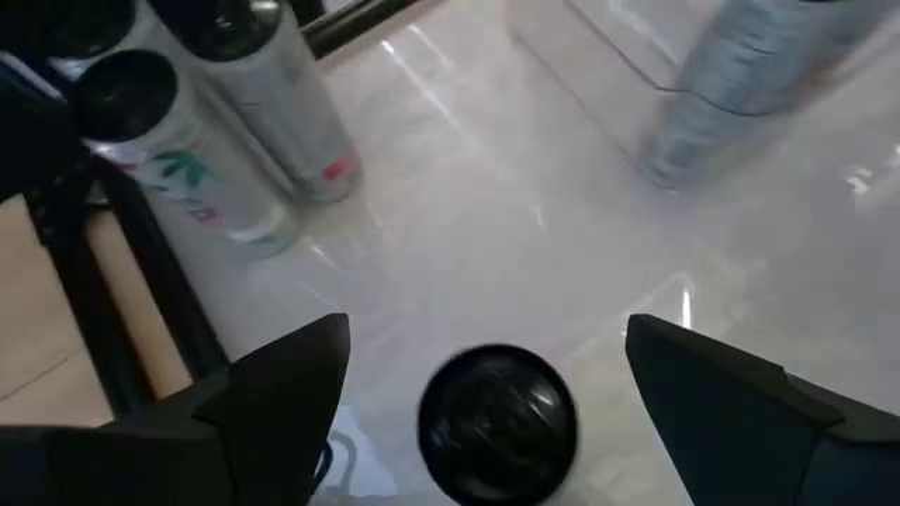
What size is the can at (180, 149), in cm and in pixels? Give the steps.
Actual size ≈ 16.1 cm
Edge pixels: (88, 68), (289, 245)
Size in the image = √((289 − 88)² + (245 − 68)²) = 268 px
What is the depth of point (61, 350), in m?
0.31
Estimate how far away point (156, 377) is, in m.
0.30
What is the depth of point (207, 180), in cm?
25.0
